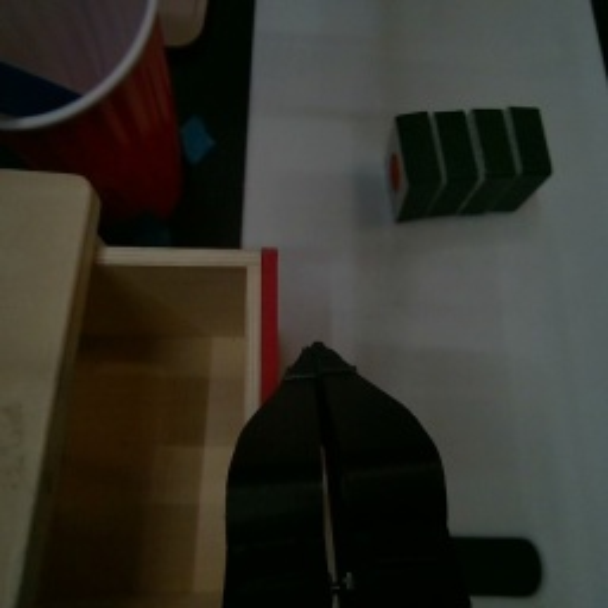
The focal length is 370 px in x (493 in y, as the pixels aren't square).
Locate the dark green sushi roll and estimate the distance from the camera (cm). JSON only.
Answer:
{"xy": [473, 157], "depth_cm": 21.0}

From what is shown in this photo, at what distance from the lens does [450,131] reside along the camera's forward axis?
214mm

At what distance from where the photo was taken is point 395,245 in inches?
9.46

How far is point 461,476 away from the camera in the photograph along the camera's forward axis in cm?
20.8

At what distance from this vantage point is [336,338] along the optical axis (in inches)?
8.87

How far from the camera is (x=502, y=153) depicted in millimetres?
211

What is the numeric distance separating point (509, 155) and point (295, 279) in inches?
5.39

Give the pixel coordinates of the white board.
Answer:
(452, 357)

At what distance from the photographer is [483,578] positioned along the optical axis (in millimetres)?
197

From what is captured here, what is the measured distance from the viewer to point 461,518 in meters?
0.204

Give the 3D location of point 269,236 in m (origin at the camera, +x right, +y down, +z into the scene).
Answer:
(-0.024, -0.034, 0.239)

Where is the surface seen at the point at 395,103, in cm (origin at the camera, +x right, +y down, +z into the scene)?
(6.6, -11.1, 26.8)

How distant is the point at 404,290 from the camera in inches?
9.20
